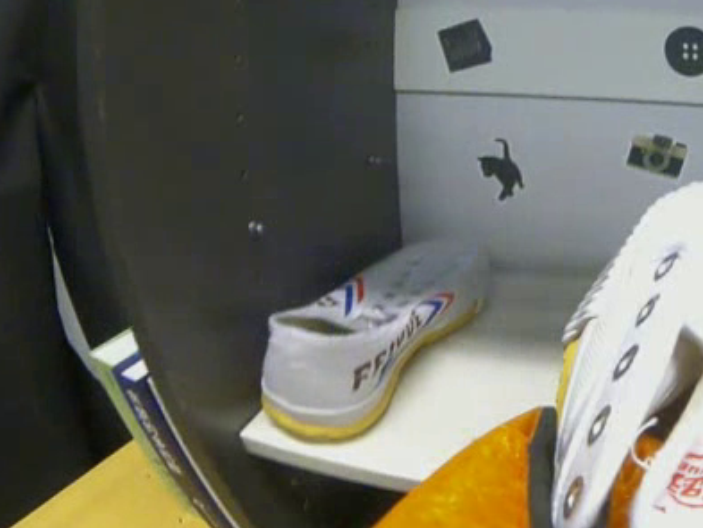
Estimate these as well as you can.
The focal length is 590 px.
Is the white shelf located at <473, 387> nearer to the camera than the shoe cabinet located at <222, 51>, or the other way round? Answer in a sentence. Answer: The shoe cabinet is closer.
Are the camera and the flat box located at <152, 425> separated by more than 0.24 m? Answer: Yes
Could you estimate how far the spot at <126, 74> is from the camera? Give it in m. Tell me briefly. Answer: Looks like 0.214 m.
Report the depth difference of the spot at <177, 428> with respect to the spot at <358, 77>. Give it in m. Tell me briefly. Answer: Around -0.114 m, I think.
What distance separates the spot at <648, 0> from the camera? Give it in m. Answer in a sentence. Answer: It's about 0.339 m away.
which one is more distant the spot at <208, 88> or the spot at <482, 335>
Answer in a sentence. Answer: The spot at <482, 335> is more distant.
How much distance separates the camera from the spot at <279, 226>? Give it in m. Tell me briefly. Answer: Somewhere near 0.331 m.
